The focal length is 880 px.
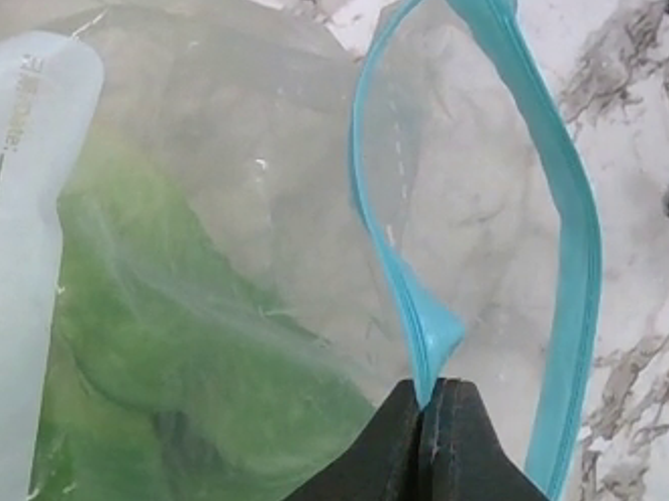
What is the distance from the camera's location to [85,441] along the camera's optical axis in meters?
0.287

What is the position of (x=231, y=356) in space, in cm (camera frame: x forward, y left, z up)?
(29.8, 3.3, -3.5)

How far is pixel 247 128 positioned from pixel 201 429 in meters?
0.124

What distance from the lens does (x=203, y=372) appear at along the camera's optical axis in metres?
0.294

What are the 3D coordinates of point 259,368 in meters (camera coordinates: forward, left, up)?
(0.300, 0.024, -0.040)

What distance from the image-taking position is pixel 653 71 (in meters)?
0.434

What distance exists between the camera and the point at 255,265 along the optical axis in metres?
0.341

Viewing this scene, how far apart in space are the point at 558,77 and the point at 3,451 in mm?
286

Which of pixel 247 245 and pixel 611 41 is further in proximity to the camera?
pixel 611 41

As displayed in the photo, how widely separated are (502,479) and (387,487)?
0.51 inches

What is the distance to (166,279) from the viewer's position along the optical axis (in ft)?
1.001

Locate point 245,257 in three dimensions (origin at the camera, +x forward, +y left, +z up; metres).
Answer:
(0.340, 0.032, -0.003)

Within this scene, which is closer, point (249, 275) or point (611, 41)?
point (249, 275)

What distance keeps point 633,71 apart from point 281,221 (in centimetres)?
20.3

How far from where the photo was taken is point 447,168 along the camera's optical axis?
385 millimetres

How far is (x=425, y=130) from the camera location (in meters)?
0.384

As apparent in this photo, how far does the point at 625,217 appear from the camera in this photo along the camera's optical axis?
415 mm

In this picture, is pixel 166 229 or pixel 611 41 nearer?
pixel 166 229

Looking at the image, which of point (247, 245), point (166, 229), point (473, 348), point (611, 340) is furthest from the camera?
point (611, 340)

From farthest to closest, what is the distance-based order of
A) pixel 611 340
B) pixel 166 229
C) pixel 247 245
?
pixel 611 340 > pixel 247 245 > pixel 166 229

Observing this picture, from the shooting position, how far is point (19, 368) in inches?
10.63

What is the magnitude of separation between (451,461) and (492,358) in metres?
0.285

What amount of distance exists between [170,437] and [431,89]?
0.621 feet
